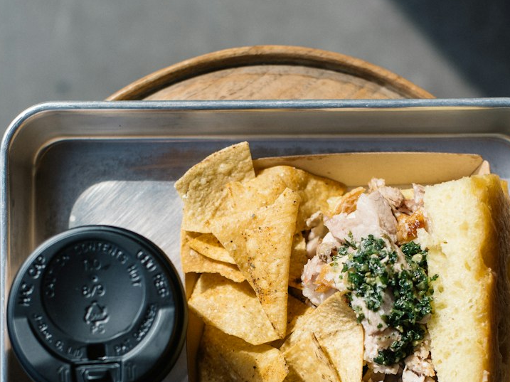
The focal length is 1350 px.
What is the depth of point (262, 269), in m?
0.722
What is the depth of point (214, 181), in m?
0.731
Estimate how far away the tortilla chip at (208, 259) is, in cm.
74.2
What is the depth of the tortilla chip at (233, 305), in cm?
72.5
